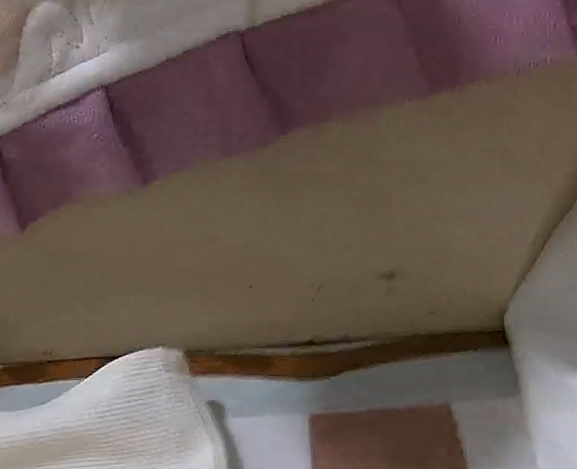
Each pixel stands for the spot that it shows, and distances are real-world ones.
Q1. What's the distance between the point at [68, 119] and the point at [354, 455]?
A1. Approx. 18.4cm.

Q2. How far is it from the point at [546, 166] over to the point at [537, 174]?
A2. Approx. 0.6cm.

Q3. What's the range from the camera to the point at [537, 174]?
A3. Approx. 23.9cm.

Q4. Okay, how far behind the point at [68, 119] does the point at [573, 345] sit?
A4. Approx. 4.0cm.

